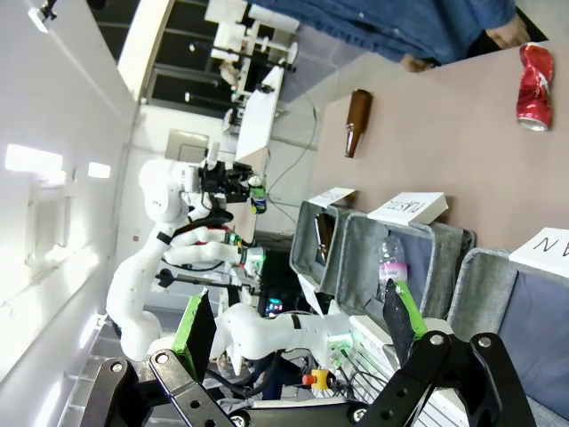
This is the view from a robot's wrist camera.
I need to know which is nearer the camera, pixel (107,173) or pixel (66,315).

pixel (66,315)

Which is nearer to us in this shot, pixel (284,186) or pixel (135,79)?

pixel (284,186)

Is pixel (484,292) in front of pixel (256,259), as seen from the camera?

yes

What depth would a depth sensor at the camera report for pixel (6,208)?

1.65 m

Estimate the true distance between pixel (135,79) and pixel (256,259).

4.34 m

